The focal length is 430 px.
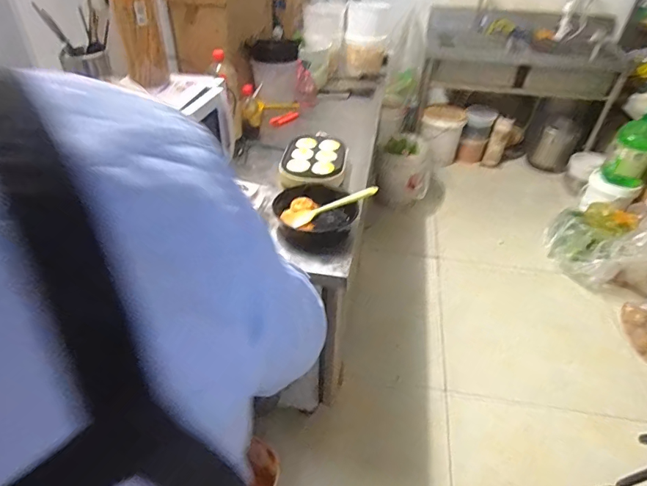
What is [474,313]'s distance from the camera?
6.545ft

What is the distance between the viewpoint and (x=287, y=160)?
130.5 cm

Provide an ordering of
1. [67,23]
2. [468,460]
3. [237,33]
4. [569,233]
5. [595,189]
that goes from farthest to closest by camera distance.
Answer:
1. [595,189]
2. [569,233]
3. [237,33]
4. [468,460]
5. [67,23]

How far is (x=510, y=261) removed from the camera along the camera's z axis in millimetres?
2295

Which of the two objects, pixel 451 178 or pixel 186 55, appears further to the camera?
pixel 451 178

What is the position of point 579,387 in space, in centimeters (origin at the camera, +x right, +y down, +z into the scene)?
(102.5, 57.6, 171.7)

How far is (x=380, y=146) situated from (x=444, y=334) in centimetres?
116.9

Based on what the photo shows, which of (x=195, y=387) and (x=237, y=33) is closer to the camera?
(x=195, y=387)

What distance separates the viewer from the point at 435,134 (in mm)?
2722

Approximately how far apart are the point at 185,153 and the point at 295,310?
17.2 centimetres

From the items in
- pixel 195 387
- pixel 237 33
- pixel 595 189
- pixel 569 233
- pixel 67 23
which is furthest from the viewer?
pixel 595 189

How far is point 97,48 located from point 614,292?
2.350 m

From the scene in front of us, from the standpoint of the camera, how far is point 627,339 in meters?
1.841

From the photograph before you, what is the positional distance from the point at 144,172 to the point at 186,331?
0.238 feet

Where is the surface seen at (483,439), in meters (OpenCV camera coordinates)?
(0.552, 0.676, 1.480)

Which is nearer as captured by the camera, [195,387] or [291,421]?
[195,387]

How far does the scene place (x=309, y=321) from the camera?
1.268 feet

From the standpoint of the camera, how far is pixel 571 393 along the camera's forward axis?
169.0 centimetres

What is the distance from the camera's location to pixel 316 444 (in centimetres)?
144.9

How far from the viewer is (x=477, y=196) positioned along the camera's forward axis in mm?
2624

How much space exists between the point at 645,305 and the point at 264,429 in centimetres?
170.0

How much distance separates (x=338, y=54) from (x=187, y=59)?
775 millimetres

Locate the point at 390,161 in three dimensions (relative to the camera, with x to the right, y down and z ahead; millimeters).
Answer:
(384, -468, 2459)
